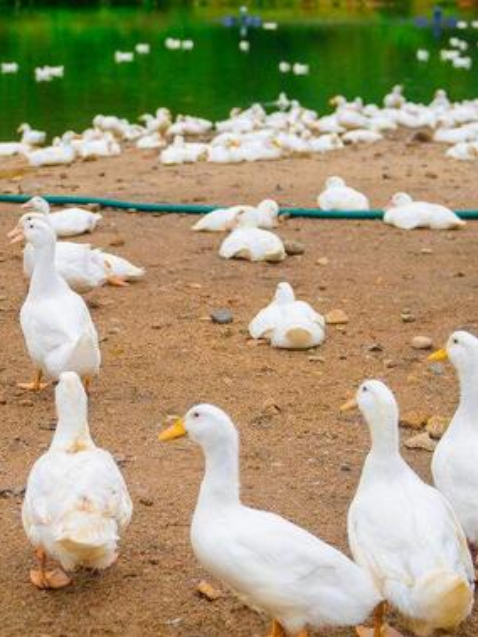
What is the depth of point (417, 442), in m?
5.234
